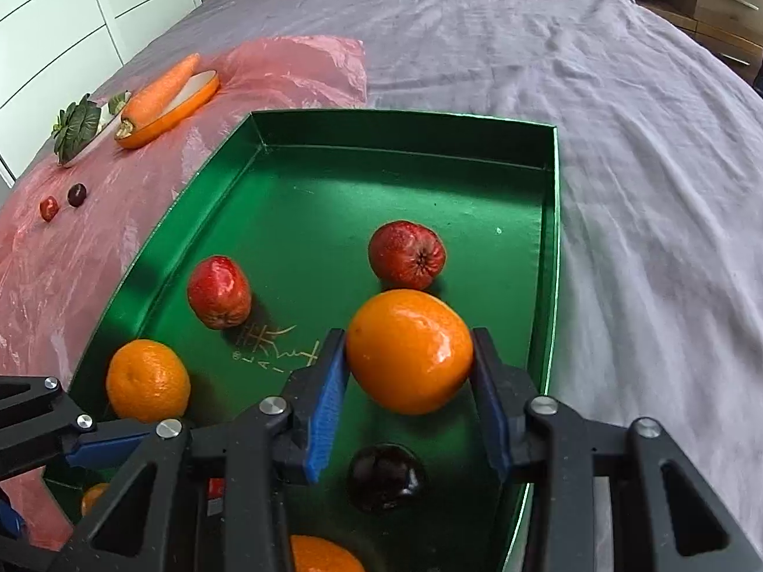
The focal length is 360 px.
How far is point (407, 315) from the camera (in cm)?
10.3
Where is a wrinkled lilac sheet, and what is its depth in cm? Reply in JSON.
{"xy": [691, 322], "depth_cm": 12.5}
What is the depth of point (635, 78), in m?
0.276
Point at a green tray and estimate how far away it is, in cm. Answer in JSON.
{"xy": [293, 197], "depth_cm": 22.4}
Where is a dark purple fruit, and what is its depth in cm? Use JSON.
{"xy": [387, 475], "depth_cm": 10.2}
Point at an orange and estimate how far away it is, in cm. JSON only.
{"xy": [410, 346], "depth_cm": 9.7}
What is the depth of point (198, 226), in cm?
21.4
